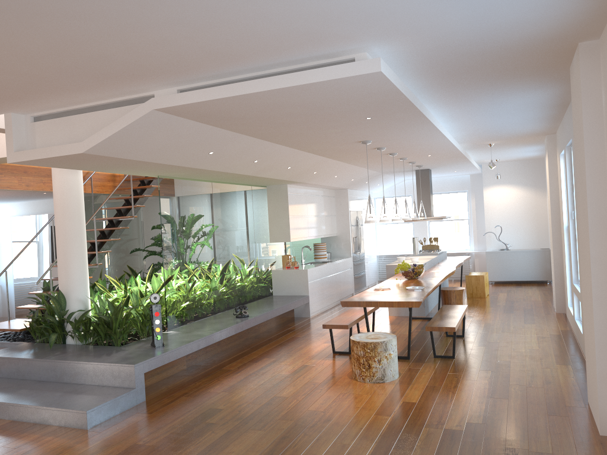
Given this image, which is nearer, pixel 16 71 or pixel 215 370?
pixel 16 71

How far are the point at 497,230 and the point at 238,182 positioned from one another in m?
6.74

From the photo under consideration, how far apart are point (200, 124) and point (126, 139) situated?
2.16ft

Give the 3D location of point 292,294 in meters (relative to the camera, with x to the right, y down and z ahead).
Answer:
(-0.19, 1.14, 8.95)

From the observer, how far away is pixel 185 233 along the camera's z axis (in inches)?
269

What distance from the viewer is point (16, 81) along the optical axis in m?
3.74

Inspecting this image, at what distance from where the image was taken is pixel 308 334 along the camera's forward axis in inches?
295

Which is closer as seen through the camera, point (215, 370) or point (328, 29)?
point (328, 29)

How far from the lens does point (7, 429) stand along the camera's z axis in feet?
14.5

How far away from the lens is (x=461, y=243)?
12.9m

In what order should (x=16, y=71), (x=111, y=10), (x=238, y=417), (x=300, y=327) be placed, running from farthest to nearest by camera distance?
1. (x=300, y=327)
2. (x=238, y=417)
3. (x=16, y=71)
4. (x=111, y=10)

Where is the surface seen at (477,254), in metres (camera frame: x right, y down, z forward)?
(4.16, 0.64, 12.56)

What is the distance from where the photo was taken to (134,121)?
13.6 feet

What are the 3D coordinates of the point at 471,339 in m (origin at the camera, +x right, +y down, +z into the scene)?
(2.12, 1.41, 6.63)

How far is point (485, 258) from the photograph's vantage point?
1250 cm

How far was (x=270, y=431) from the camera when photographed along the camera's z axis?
4040 millimetres

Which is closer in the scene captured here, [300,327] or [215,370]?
[215,370]

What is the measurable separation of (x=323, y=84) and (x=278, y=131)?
1.74 metres

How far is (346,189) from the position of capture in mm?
11145

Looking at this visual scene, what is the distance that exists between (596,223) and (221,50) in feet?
9.05

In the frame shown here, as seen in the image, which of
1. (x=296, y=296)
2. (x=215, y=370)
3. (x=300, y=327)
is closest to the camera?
(x=215, y=370)

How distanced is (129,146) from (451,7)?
2.92 meters

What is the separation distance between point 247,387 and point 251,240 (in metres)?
3.61
